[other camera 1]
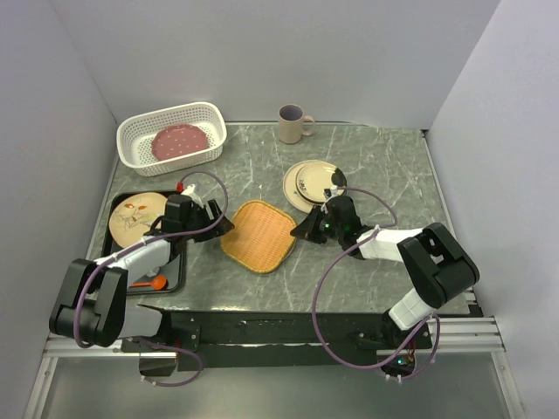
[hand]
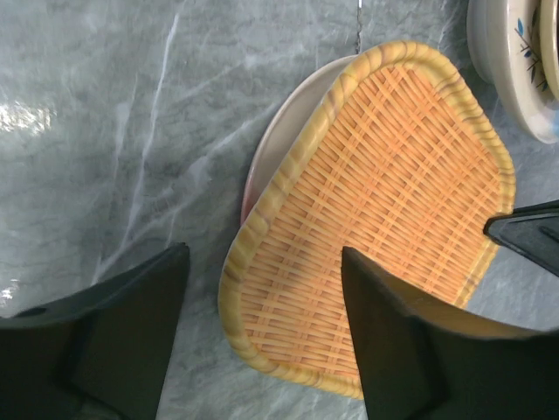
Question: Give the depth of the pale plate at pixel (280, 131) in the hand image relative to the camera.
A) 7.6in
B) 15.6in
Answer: A) 7.6in

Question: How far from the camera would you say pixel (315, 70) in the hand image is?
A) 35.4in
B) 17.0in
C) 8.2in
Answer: C) 8.2in

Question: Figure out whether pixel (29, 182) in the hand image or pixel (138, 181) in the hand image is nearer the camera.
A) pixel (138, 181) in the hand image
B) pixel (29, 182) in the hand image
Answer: B) pixel (29, 182) in the hand image

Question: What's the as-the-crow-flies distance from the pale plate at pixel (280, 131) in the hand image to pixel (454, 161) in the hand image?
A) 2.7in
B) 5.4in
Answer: B) 5.4in

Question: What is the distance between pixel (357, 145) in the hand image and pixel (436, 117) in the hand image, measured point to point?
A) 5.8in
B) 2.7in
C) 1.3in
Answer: B) 2.7in

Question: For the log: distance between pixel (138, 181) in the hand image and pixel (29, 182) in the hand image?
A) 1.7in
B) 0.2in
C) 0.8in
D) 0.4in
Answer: A) 1.7in

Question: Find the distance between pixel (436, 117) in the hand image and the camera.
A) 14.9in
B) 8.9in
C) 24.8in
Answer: B) 8.9in

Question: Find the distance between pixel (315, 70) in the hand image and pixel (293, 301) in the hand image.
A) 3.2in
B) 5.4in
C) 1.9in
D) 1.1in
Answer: B) 5.4in

